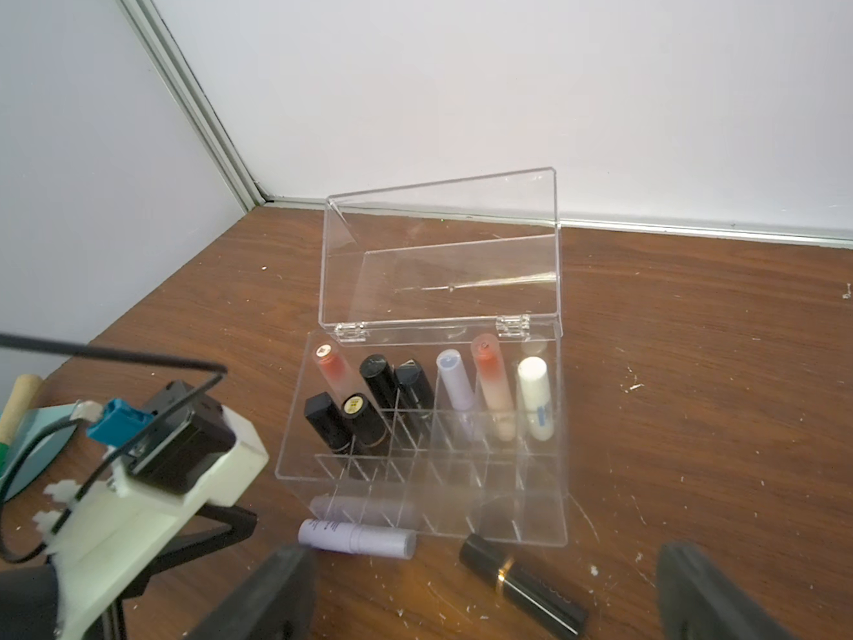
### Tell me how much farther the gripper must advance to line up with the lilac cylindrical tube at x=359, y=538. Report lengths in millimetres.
about 139 millimeters

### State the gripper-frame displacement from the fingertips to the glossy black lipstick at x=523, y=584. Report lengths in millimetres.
right: 34 millimeters, then down: 158 millimeters, then forward: 101 millimeters

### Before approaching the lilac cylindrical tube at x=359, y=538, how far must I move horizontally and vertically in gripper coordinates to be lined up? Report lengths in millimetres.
left: 73 millimeters, then down: 171 millimeters

